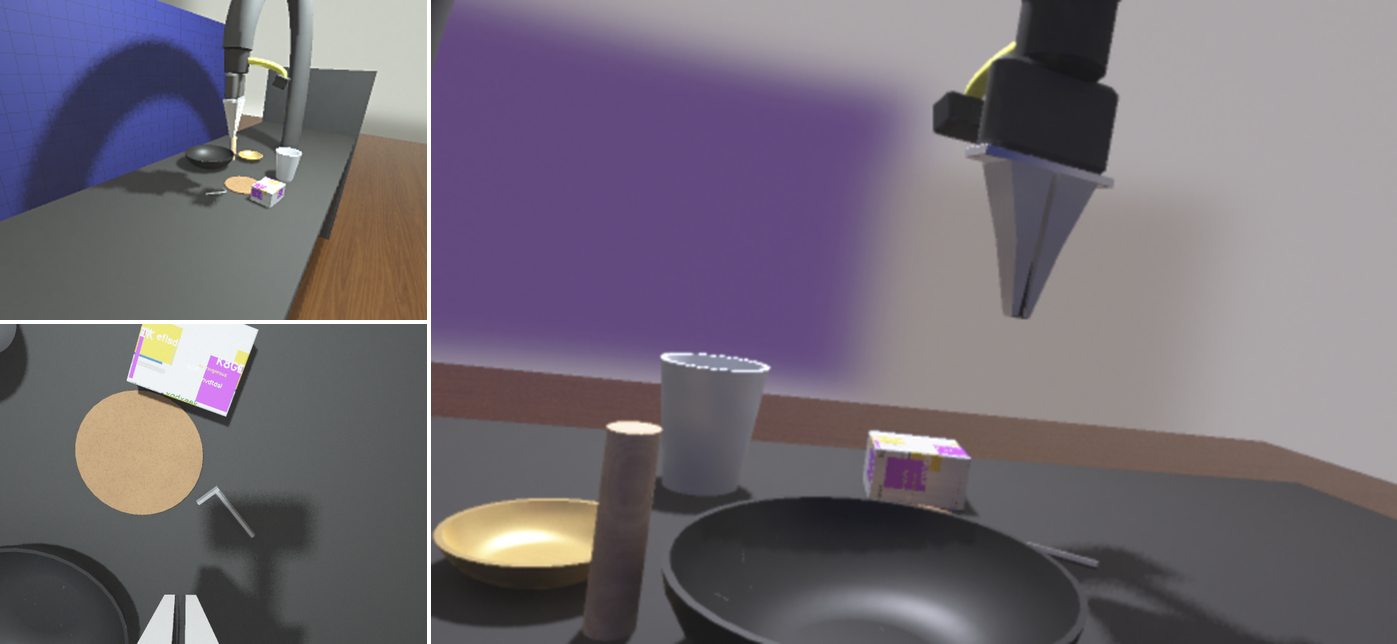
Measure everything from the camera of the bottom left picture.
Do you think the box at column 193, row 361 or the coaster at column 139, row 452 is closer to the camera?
box
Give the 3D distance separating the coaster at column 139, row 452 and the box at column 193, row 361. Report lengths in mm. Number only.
87
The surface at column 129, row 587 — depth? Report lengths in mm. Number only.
309
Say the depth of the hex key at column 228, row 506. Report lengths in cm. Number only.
28.4
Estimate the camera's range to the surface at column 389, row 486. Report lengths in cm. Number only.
29.2
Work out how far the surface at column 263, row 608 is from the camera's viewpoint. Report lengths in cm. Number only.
32.4
